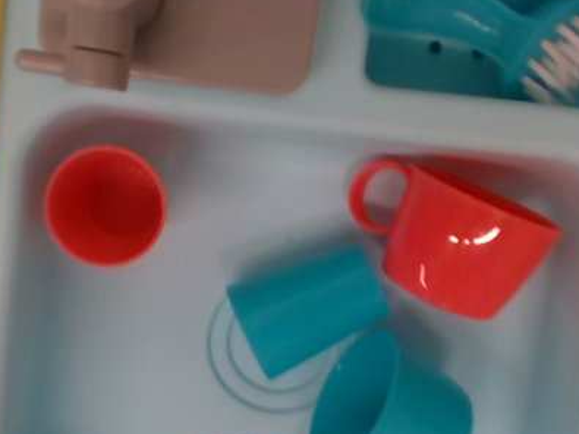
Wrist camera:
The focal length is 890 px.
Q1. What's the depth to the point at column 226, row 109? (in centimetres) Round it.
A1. About 29 centimetres from the camera.

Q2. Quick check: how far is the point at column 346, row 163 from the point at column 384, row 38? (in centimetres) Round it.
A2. Approximately 5 centimetres.

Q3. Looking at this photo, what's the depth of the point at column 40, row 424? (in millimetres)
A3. The depth is 342 millimetres.

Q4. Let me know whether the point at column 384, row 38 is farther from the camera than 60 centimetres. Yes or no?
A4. No

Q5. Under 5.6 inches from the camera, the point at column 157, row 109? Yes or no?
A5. No

